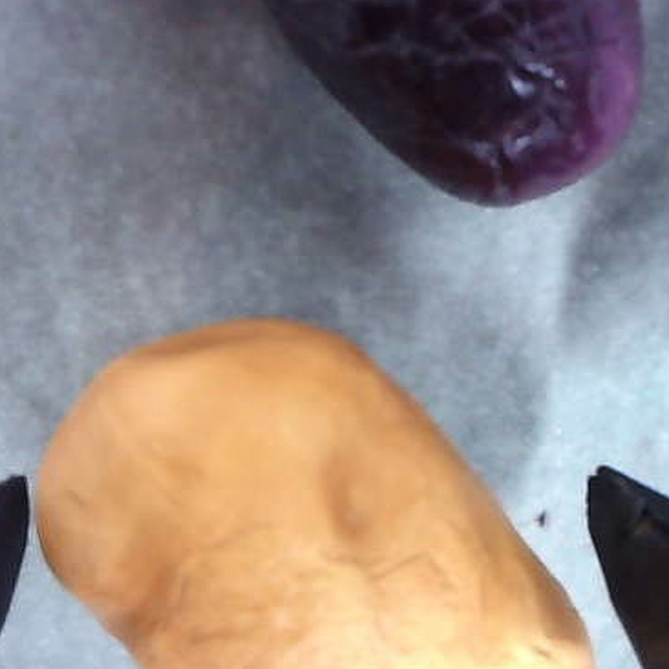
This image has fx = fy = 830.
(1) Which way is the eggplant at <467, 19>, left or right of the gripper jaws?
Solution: right
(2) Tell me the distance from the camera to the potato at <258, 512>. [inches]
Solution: 4.2
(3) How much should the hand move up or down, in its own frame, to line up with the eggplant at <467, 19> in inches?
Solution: 2.8 up
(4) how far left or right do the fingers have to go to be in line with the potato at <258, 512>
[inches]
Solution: 0.3 left
